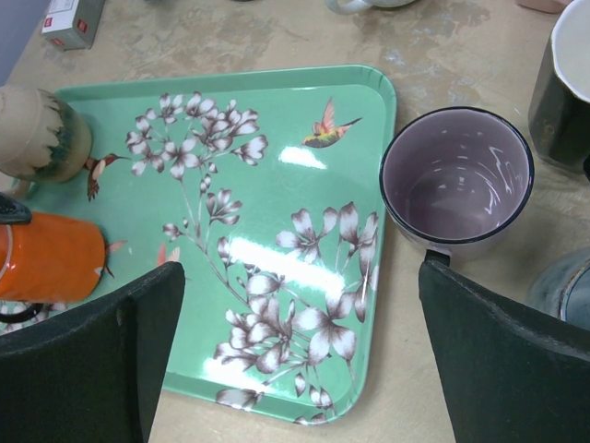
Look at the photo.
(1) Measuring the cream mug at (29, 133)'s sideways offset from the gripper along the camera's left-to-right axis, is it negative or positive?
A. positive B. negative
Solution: B.
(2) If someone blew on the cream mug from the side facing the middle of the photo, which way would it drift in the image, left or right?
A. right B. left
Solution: B.
